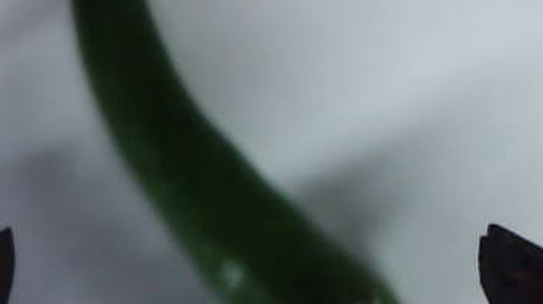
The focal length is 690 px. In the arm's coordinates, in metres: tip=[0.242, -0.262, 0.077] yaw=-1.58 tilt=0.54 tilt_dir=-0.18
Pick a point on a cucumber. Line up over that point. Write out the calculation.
Cucumber: at (225, 187)
Spot straight below the gripper: (238, 248)
Gap right in the picture ≈ -0.003 m
Gap up in the picture ≈ 0.015 m
Picture right, in the arm's axes = (cos(yaw), sin(yaw)) = (cos(-1.58), sin(-1.58)) = (-0.009, -1.000)
Picture up, in the arm's axes = (-sin(yaw), cos(yaw)) = (1.000, -0.009)
Move = gap right × picture right + gap up × picture up = -0.003 × (-0.009, -1.000) + 0.015 × (1.000, -0.009) = (0.015, 0.003) m
Target = tip + move = (0.242, -0.262) + (0.015, 0.003) = (0.257, -0.259) m
Length of the move = √(0.015² + 0.003²) = 0.015 m
Lined up already (within 0.02 m)? 0.015 < 0.02, so yes
